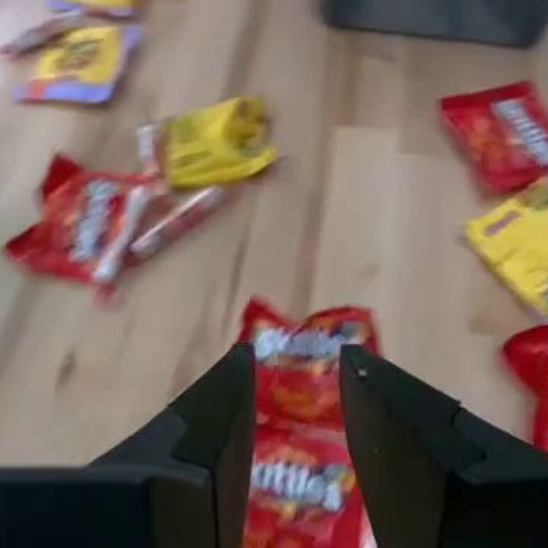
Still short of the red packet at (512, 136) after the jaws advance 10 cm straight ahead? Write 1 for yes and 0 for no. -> 1
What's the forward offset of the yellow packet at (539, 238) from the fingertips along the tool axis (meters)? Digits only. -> 0.17
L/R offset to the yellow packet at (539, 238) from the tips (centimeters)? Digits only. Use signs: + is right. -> 15
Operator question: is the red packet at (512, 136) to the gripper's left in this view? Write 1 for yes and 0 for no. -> 0
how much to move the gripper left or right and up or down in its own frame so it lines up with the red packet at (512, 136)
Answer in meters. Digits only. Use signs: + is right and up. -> 0.16, 0.03
